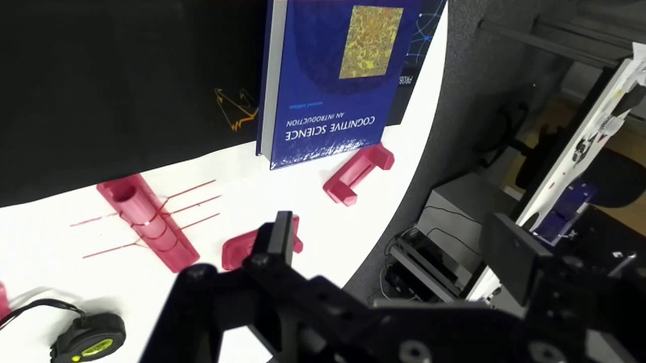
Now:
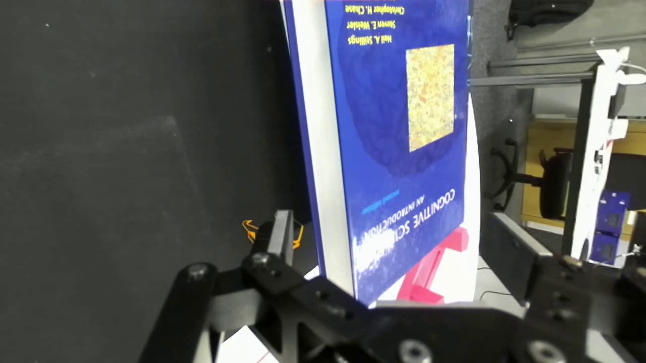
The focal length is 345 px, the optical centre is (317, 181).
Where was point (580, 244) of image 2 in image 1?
[528, 215]
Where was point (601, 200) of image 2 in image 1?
[569, 186]
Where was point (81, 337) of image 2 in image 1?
[102, 122]
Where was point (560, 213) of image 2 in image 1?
[529, 185]
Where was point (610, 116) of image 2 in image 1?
[616, 112]
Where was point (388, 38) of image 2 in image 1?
out of view
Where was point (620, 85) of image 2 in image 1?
[637, 85]
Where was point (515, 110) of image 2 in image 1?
[543, 76]
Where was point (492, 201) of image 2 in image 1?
[479, 156]
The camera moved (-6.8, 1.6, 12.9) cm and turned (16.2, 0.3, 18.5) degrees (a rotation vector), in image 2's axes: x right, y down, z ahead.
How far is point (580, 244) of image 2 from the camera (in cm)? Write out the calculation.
Same point in image 1: (528, 215)
Lens distortion: small
Corrected for the turn = (528, 215) rotated by (-16.2, -0.3, -18.5) degrees = (550, 243)
Disparity in x = 550 − 580 = -30 px
Pixels from centre = 550 − 317 = 233 px
Depth = (focal length × move right − pixels from centre × move ahead) ÷ disparity = (345 × (-6.8) − 233 × 12.9) ÷ (-30) = (-2346 − 3005.7) ÷ (-30) = -5351.7 ÷ (-30) = 178.4 cm
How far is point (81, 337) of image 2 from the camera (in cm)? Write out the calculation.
Same point in image 1: (102, 122)
Lens distortion: small
Corrected for the turn = (102, 122) rotated by (-16.2, -0.3, -18.5) degrees = (103, 292)
Disparity in y = 292 − 337 = -45 px
Pixels from centre = 292 − 181 = 111 px
Depth = (focal length × move down − pixels from centre × move ahead) ÷ disparity = (345 × 1.6 − 111 × 12.9) ÷ (-45) = (552 − 1431.9) ÷ (-45) = -879.9 ÷ (-45) = 19.6 cm
